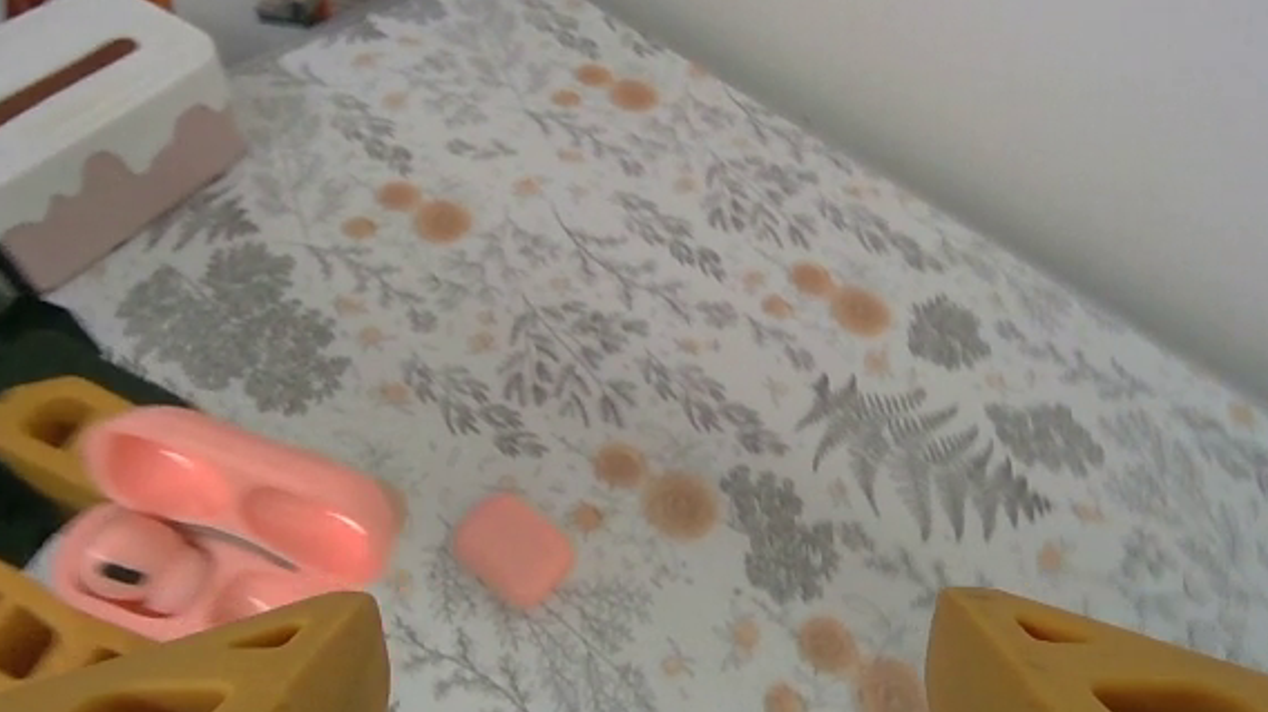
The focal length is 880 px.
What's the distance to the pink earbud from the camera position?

16.3 cm

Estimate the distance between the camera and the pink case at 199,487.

16.6 cm

